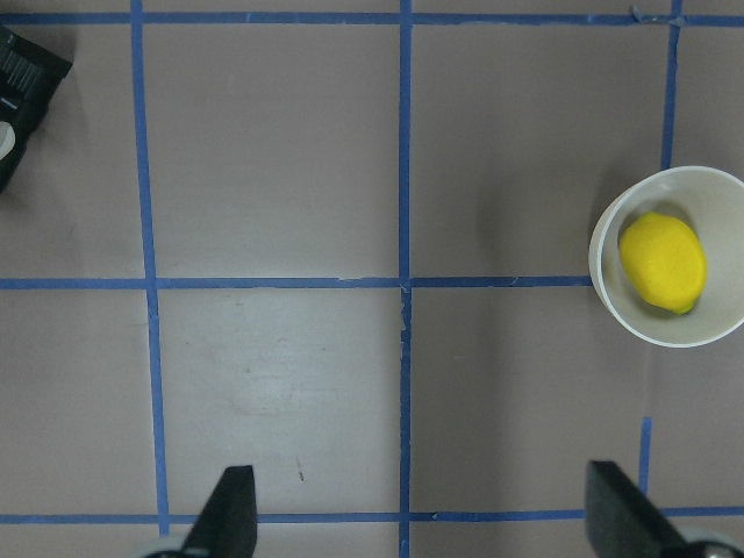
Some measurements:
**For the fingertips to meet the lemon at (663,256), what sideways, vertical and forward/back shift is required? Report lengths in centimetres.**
23.1 centimetres right / 4.7 centimetres up / 30.0 centimetres forward

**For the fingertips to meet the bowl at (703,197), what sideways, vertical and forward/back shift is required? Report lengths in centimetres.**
27.6 centimetres right / 9.8 centimetres up / 32.1 centimetres forward

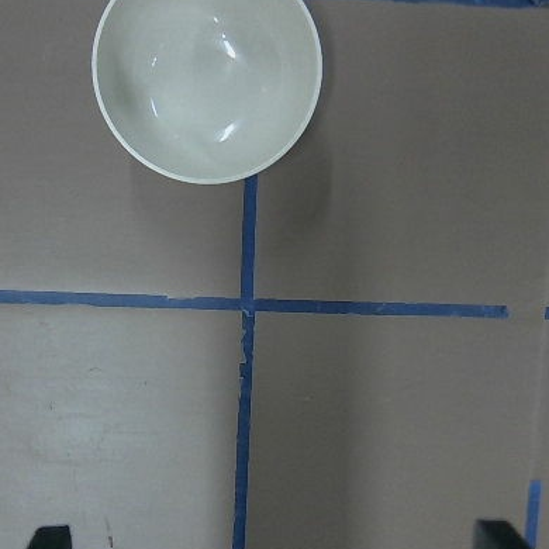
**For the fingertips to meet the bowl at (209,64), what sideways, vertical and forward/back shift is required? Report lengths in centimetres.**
1.9 centimetres left / 20.1 centimetres up / 35.3 centimetres forward

